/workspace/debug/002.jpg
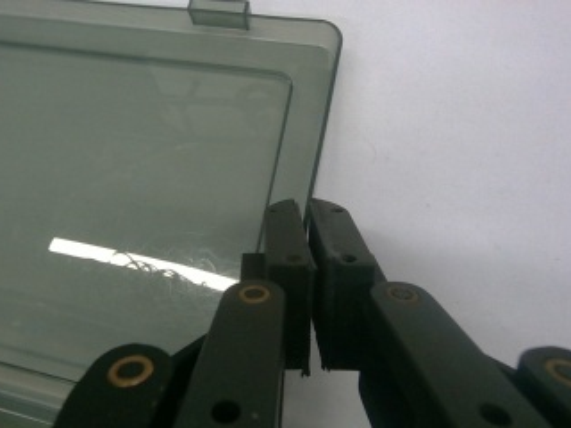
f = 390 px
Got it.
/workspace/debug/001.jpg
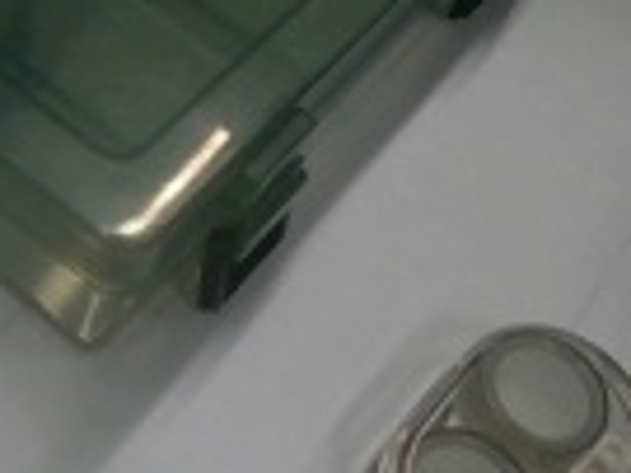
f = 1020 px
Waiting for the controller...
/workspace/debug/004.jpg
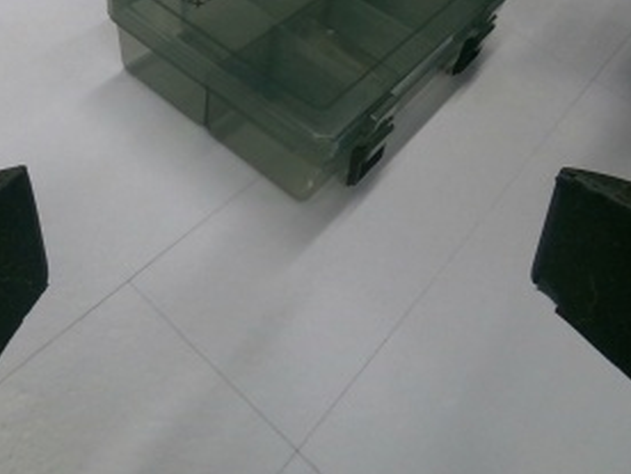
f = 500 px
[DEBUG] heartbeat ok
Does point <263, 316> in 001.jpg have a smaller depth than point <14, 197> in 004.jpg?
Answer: nope
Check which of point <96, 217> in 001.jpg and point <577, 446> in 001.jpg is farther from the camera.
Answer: point <577, 446> in 001.jpg
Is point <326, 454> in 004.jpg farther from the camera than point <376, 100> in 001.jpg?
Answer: nope
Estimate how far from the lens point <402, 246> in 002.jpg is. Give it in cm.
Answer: 12.6
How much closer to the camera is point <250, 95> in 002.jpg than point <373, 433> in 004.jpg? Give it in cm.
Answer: 7.1
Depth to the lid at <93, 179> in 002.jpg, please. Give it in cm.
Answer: 12.5
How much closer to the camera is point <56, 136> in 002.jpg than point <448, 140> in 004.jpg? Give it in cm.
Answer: 15.2
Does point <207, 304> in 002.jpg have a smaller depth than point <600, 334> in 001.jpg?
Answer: yep
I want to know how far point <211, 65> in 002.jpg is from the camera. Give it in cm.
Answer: 12.2
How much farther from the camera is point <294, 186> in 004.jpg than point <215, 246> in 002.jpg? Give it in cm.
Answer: 11.3
